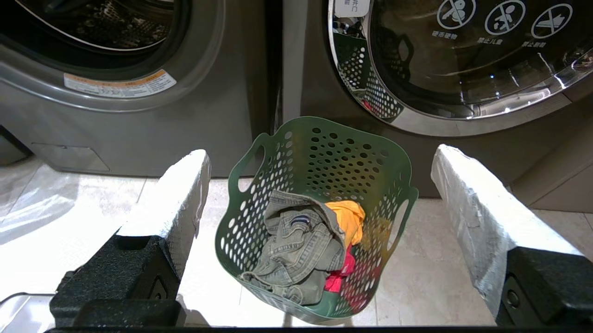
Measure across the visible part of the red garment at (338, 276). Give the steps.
Physical size ≈ 10.9 cm
Edges: (329, 291), (352, 255)
Size in the image = √((352 − 329)² + (291 − 255)²) = 43 px
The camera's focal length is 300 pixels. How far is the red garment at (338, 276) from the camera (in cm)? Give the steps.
Distance from the camera = focal length × physical size / size in the image = 300 × 10.9 / 43 = 76.0 cm
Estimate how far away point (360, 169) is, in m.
0.734
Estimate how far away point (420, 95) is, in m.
0.601
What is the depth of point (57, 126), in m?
0.723
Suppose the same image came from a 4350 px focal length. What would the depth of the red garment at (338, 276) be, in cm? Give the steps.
Distance from the camera = focal length × physical size / size in the image = 4350 × 10.9 / 43 = 1102.7 cm
